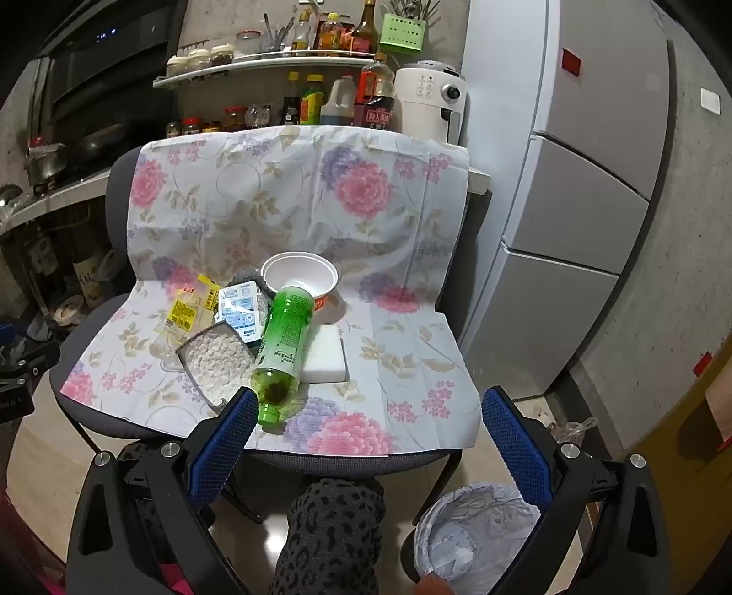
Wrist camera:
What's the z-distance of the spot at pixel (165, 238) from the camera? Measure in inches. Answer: about 18.8 in
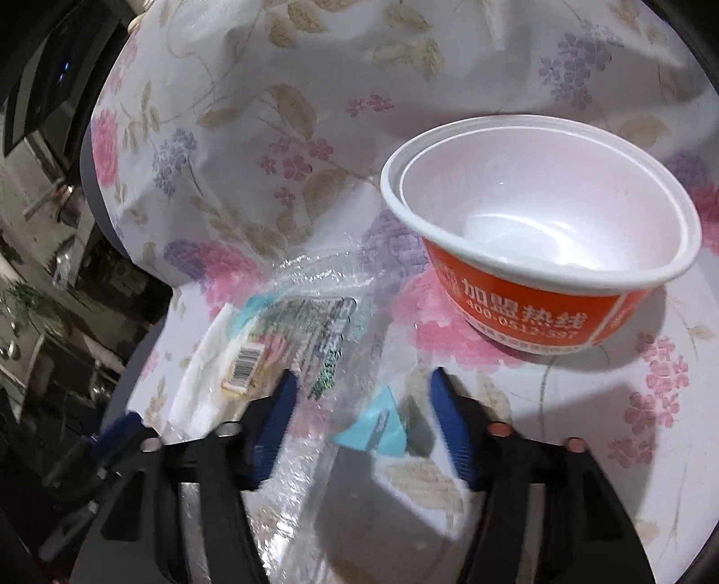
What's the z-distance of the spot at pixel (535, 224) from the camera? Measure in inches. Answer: about 6.0 in
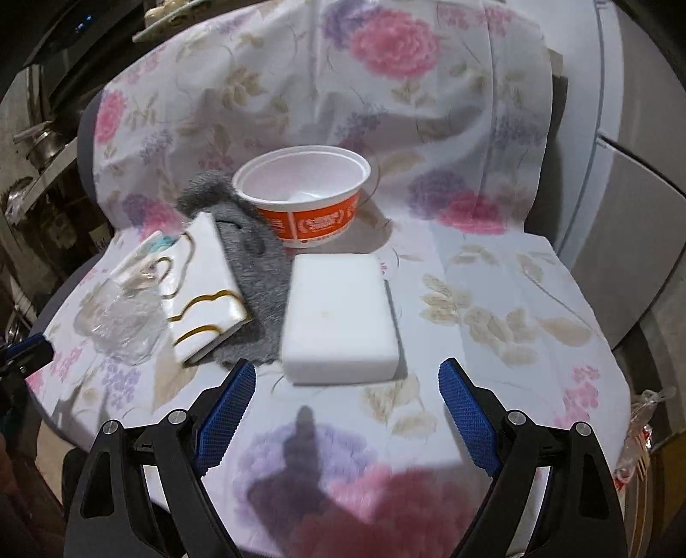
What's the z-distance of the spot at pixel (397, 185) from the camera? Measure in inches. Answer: about 12.5 in
